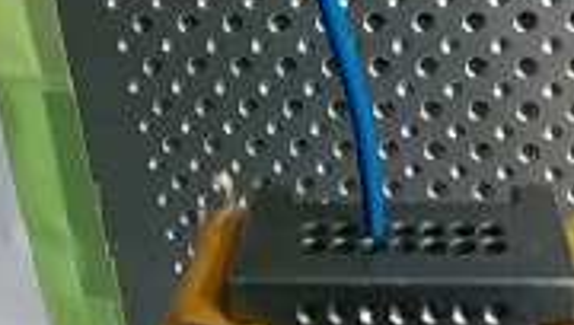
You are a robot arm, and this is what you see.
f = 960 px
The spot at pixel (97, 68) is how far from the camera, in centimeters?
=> 43.0cm.
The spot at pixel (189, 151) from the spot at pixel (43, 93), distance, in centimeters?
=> 7.1cm.
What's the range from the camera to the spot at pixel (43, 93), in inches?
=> 17.6in.
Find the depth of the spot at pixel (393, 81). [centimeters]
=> 39.3cm.
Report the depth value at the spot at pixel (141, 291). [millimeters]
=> 499mm.
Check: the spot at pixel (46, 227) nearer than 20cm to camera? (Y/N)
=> N.
